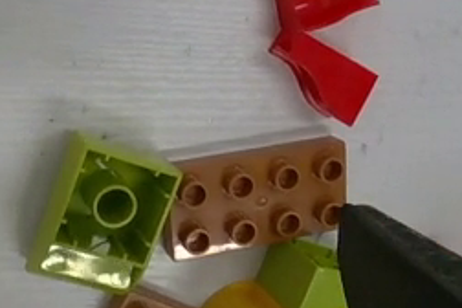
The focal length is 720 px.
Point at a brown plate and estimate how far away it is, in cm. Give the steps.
Position in the image: (257, 195)
Opposite edges: (244, 148), (263, 245)
Size in the image = sqrt((263 - 244)^2 + (245 - 148)^2) = 99 px
Physical size: about 3.4 cm
Distance from the camera = focal length * physical size / size in the image = 720 * 3.4 / 99 = 24.7 cm
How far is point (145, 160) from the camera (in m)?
0.211
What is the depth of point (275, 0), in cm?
23.2
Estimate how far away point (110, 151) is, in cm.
20.6
